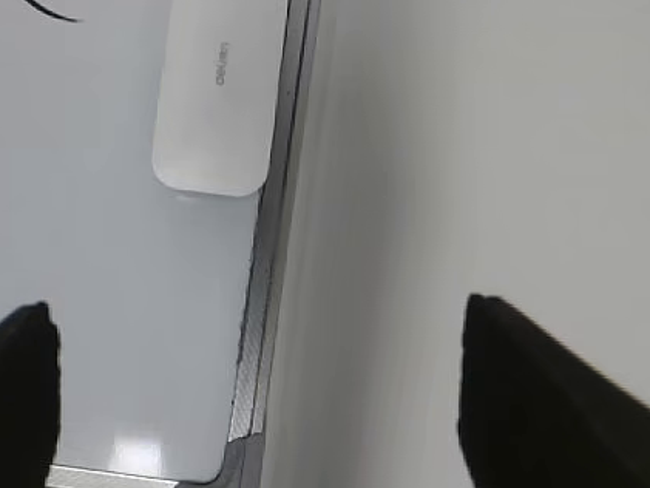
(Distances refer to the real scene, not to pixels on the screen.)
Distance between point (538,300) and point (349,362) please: ~4.4 inches.
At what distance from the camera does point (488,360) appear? ~4.4 inches.
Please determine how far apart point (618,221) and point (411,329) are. ~5.3 inches.
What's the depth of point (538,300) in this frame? ~17.1 inches.
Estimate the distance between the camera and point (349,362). ~16.5 inches.
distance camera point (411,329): ~16.8 inches.
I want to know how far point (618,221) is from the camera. ~17.6 inches.
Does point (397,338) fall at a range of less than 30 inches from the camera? Yes.
